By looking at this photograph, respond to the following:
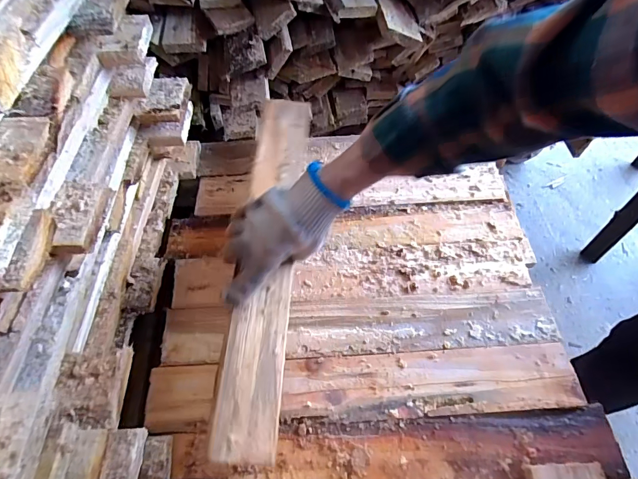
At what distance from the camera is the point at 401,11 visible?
0.688 meters

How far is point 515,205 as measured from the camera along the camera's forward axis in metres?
1.231

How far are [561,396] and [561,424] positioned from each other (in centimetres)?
3.0

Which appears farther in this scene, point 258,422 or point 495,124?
point 258,422

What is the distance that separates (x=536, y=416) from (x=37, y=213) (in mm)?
536

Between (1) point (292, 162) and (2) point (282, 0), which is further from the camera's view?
(2) point (282, 0)

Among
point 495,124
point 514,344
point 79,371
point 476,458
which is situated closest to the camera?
point 495,124

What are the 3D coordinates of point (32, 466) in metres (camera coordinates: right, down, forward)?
(-0.178, 0.141, 0.233)

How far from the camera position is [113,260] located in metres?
0.455

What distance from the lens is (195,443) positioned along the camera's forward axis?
0.414 meters

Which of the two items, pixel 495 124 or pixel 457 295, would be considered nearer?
pixel 495 124

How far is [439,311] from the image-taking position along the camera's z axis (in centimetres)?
48.2

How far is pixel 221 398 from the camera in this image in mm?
392

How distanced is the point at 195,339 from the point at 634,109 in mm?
475

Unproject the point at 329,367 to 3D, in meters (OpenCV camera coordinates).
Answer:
(0.013, 0.153, 0.450)

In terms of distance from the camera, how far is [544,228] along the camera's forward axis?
1199 mm

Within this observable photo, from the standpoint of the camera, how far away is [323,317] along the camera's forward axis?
481mm

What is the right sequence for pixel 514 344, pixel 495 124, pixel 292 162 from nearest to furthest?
1. pixel 495 124
2. pixel 514 344
3. pixel 292 162

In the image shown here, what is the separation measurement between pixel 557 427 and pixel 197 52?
2.564 feet

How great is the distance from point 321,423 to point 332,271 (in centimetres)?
18.8

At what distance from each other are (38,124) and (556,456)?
594 mm

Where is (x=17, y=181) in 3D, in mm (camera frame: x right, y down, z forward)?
(-225, -43, 279)

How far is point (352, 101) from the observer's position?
89.4cm
